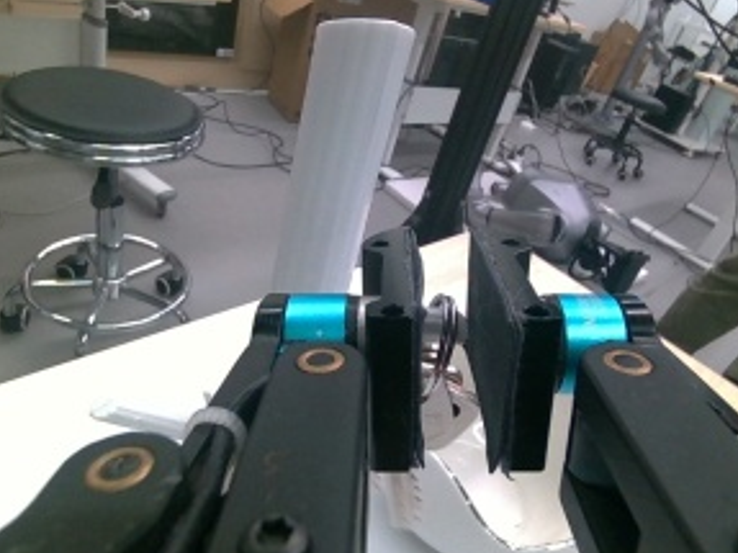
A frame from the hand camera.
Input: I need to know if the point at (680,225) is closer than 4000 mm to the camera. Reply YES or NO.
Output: YES
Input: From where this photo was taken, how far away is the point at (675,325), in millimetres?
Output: 1400 mm
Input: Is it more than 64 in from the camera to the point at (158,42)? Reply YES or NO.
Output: YES
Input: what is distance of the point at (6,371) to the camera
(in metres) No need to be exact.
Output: 1.07 m
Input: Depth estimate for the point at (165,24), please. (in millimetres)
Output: 2262 mm
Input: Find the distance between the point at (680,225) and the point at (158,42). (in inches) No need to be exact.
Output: 102 in
